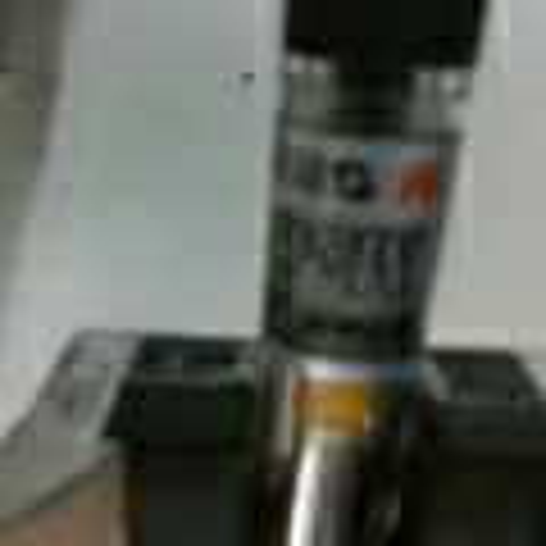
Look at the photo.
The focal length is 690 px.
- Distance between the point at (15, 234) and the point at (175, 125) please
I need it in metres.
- ~0.067 meters.
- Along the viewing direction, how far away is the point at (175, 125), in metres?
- ~0.215 meters.
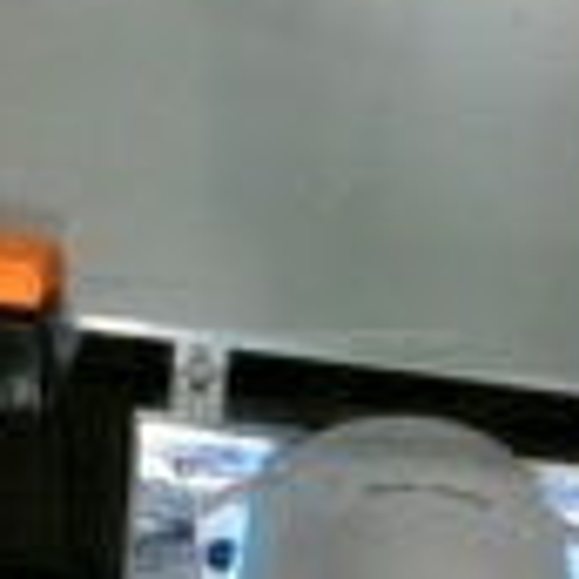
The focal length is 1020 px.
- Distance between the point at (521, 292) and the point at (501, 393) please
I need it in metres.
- ~0.178 meters.
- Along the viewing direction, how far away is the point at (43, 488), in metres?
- ~1.347 meters.
